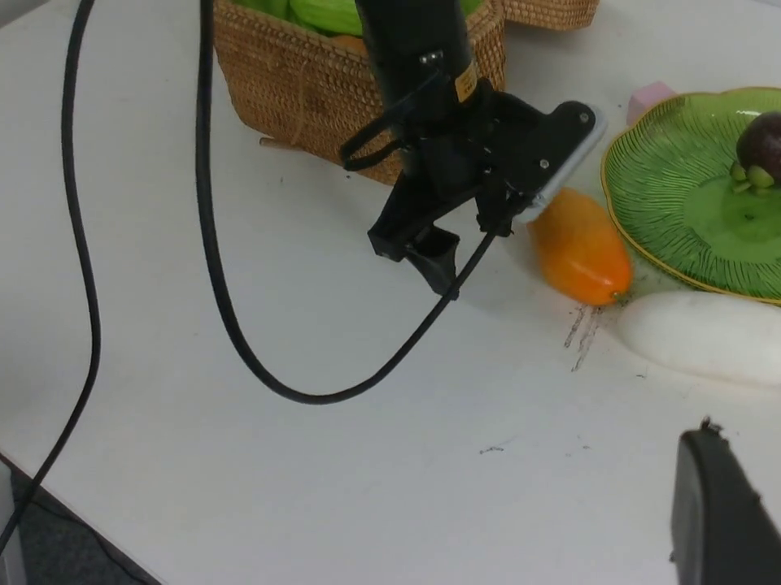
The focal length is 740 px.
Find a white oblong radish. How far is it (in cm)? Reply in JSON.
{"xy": [715, 335], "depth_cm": 49.4}
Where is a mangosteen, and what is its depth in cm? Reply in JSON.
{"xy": [776, 147], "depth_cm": 58.8}
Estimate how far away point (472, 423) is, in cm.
51.4
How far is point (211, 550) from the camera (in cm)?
47.0
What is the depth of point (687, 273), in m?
0.586
